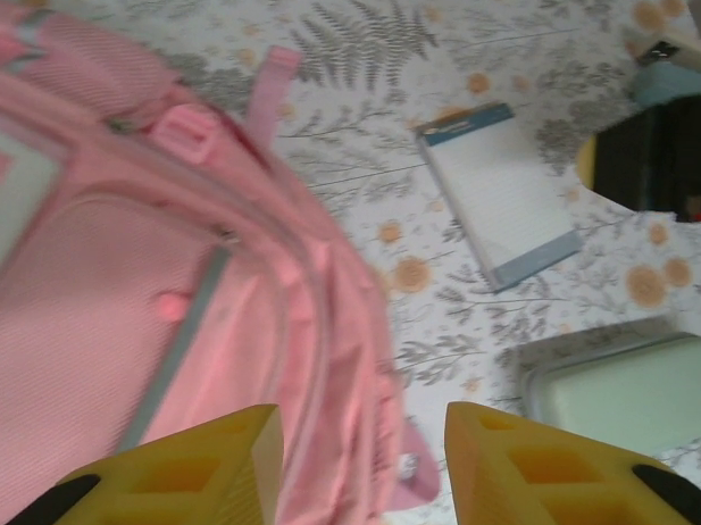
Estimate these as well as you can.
Q1. Range to the backpack at <159, 272>? A rough figure will do.
A1. around 24 centimetres

Q2. Is the point at <10, 92> further back in the scene than the pink strap at <267, 84>?
A2. no

Q3. Which is farther out, the point at <425, 480> or the point at <626, 100>?
A3. the point at <626, 100>

Q4. Which object, the point at <673, 265> or the point at <418, 446>, has more distance to the camera?
A4. the point at <673, 265>

